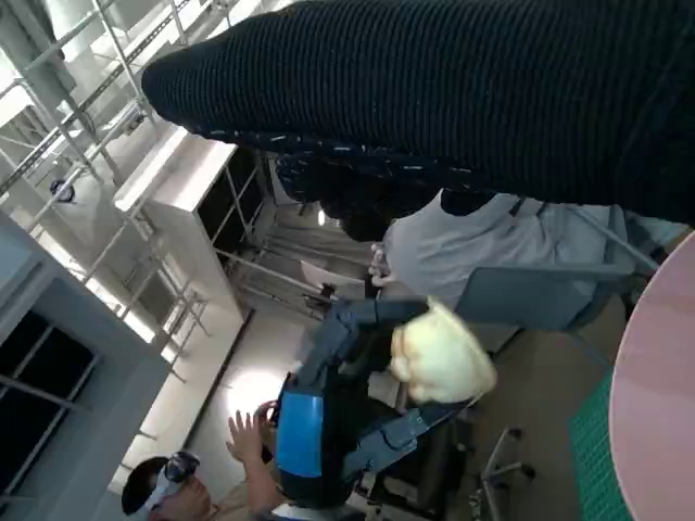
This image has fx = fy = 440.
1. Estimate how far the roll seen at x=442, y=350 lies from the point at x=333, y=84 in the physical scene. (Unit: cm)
15.6 cm
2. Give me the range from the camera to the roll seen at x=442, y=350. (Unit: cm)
21.1 cm
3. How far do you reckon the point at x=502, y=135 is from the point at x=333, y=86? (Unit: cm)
3.3 cm
